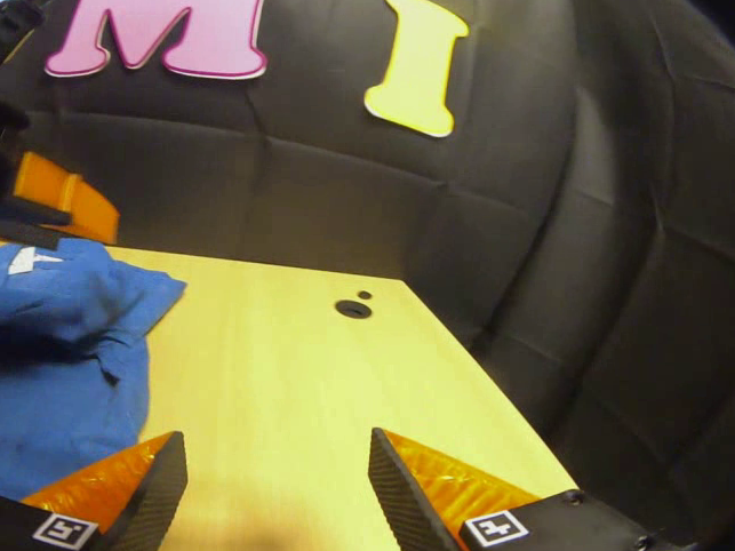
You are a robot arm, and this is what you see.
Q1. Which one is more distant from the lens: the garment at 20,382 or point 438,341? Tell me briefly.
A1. I think point 438,341.

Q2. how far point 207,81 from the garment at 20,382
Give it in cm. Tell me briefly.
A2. My estimate is 48.1 centimeters.

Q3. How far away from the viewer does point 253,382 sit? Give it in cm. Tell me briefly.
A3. Depth: 28.8 centimeters.

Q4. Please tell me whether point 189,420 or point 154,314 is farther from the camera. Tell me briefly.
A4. It's point 154,314.

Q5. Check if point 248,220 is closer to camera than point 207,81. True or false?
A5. false

